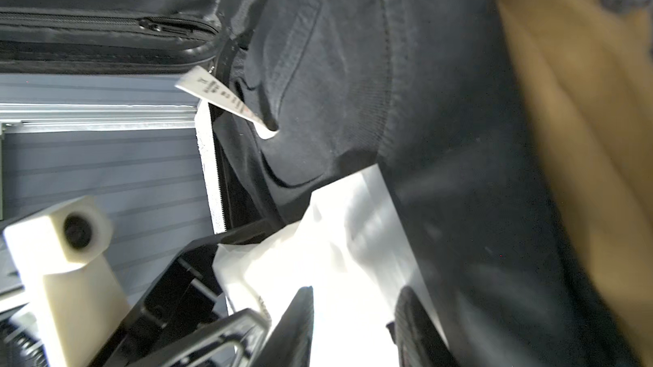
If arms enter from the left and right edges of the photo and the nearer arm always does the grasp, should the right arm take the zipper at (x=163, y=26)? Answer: no
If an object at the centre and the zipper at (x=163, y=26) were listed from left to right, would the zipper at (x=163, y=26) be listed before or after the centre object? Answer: before
